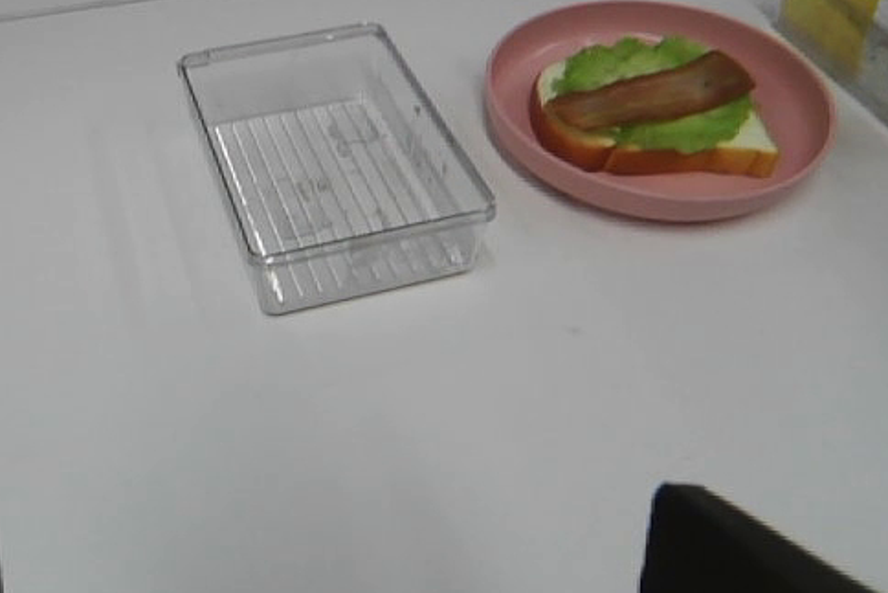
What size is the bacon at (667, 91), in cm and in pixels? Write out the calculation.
True size: about 11.8 cm
Edge pixels: (567, 122), (744, 69)
Apparent size = sqrt((744 - 567)^2 + (122 - 69)^2) = 185 px
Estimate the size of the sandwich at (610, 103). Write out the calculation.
True size: about 13.3 cm
Edge pixels: (531, 101), (754, 107)
Apparent size = sqrt((754 - 531)^2 + (107 - 101)^2) = 223 px
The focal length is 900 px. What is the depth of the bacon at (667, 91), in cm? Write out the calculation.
Distance from the camera = focal length * true size / apparent size = 900 * 11.8 / 185 = 57.4 cm
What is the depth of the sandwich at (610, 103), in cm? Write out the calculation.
Distance from the camera = focal length * true size / apparent size = 900 * 13.3 / 223 = 53.7 cm
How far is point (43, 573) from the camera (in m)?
0.382
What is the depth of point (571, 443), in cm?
42.6
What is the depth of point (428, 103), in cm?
52.1
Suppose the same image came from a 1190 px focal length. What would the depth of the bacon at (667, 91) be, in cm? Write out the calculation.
Distance from the camera = focal length * true size / apparent size = 1190 * 11.8 / 185 = 75.9 cm
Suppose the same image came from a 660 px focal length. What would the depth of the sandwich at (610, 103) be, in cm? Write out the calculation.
Distance from the camera = focal length * true size / apparent size = 660 * 13.3 / 223 = 39.4 cm
